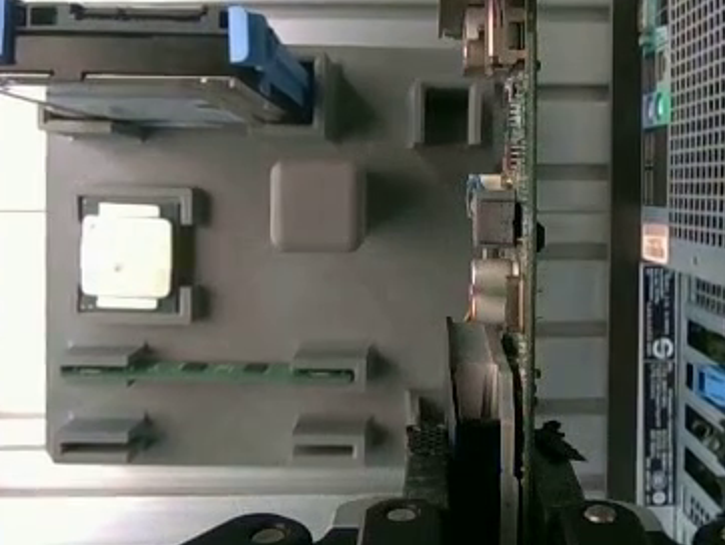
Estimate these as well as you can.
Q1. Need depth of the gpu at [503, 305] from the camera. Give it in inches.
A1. about 6.0 in

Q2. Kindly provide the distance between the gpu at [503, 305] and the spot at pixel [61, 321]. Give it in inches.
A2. about 12.1 in

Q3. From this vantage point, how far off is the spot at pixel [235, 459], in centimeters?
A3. about 40.9 cm

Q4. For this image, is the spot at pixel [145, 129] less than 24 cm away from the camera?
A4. no

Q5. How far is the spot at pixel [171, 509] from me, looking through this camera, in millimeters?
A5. about 422 mm

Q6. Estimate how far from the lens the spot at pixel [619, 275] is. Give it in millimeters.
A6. about 376 mm

